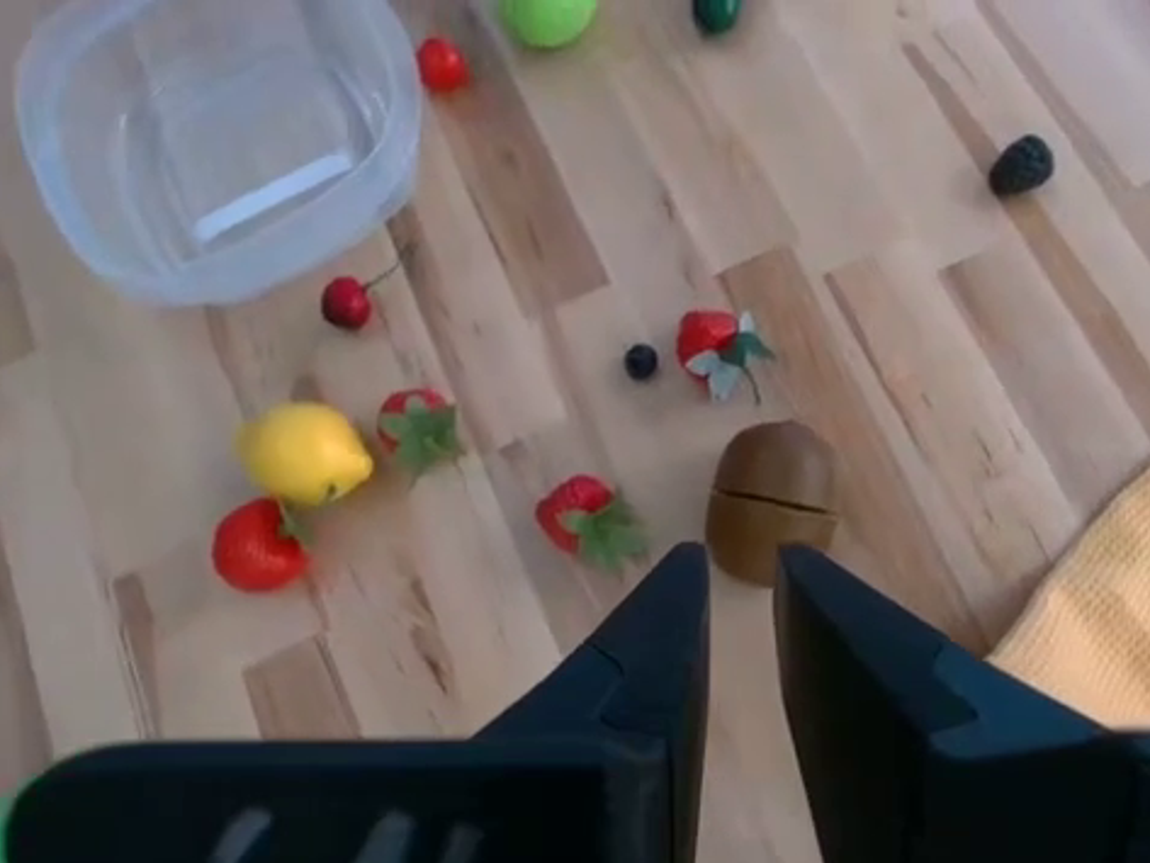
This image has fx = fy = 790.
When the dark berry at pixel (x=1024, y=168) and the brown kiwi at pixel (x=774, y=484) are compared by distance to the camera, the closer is the brown kiwi.
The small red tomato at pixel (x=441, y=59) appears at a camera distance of 38.5cm.
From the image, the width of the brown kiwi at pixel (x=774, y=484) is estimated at 4.5cm.
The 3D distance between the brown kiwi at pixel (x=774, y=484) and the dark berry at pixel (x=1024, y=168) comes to 19.2cm.
